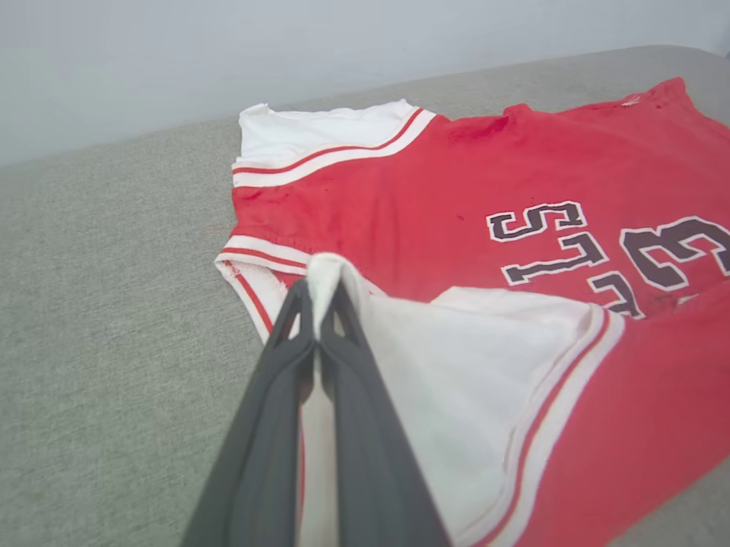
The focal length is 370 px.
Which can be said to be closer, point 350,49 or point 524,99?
point 524,99

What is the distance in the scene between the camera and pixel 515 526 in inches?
5.75

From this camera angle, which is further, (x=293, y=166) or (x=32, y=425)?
(x=293, y=166)

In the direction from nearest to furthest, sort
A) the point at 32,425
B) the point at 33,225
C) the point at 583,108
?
the point at 32,425 < the point at 33,225 < the point at 583,108

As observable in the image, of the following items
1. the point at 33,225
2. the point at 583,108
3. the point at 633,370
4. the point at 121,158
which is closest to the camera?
the point at 633,370

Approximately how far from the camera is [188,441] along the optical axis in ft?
0.509

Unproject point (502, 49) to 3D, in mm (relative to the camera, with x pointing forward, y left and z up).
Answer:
(592, -219, 358)

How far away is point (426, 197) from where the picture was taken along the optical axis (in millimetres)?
258

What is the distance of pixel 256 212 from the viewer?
0.236 m

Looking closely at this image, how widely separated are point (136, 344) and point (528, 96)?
395mm

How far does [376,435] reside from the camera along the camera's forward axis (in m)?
0.064

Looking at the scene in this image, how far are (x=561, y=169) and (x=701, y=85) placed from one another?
314 millimetres

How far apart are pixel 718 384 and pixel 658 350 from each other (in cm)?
3.1

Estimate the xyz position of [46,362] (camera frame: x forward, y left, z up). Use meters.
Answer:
(0.169, 0.157, -0.044)

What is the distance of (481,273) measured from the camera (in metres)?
0.221

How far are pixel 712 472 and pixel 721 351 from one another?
5.9 cm

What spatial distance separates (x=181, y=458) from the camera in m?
0.151

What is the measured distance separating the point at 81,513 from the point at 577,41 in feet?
2.809

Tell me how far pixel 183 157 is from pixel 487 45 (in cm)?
51.4

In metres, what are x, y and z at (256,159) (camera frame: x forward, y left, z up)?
(0.267, 0.080, 0.085)

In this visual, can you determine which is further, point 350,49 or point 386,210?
point 350,49

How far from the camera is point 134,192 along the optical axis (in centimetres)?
25.2

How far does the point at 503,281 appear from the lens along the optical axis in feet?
0.716
